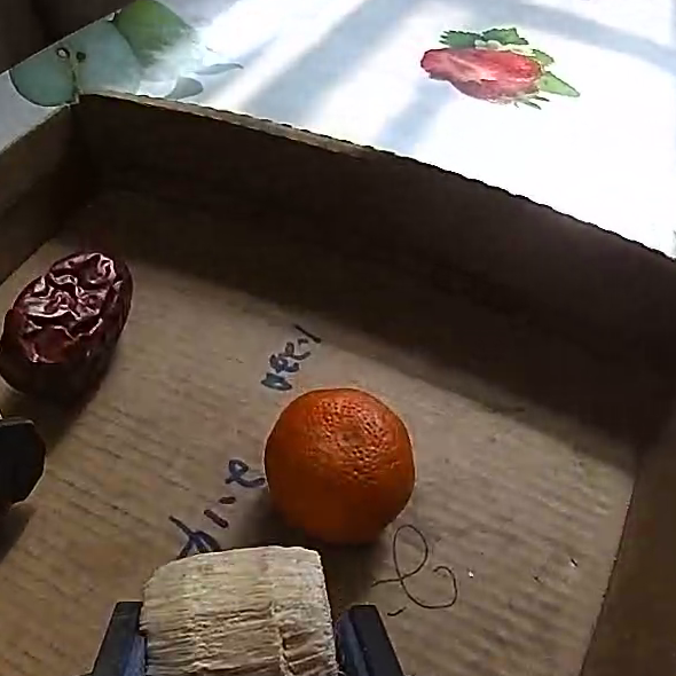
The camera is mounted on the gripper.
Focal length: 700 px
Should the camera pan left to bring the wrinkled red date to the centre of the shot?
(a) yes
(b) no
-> a
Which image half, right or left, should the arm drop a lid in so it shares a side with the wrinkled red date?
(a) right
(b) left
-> b
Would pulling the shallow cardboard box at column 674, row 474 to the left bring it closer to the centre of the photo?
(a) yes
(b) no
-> a
